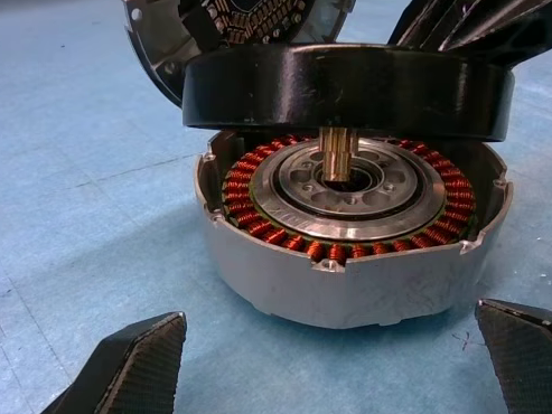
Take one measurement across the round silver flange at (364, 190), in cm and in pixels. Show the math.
Real size ≈ 5.8 cm
Edge pixels: (252, 190), (443, 190)
Size in pixels = 443 − 252 = 191 px
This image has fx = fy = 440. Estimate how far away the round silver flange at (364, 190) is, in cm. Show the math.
Depth = focal length × real size ÷ size in pixels = 440 × 5.8 ÷ 191 = 13.4 cm
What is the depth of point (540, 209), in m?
0.169
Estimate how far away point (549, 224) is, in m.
0.162
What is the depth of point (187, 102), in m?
0.108
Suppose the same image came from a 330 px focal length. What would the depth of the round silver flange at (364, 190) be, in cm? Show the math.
Depth = focal length × real size ÷ size in pixels = 330 × 5.8 ÷ 191 = 10.0 cm
